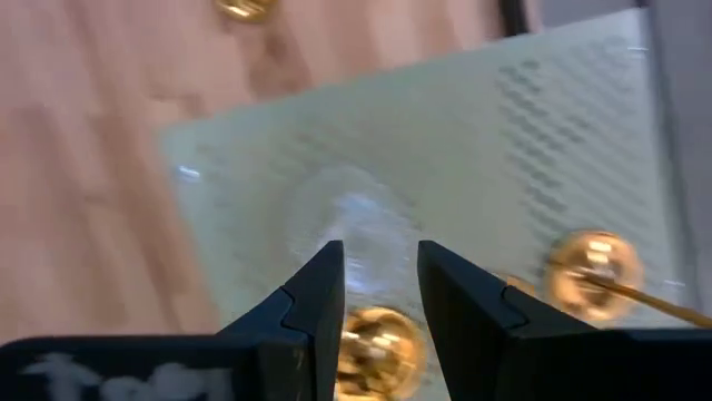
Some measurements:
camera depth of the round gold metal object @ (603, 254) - 24.9 cm
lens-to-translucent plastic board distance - 23.6 cm
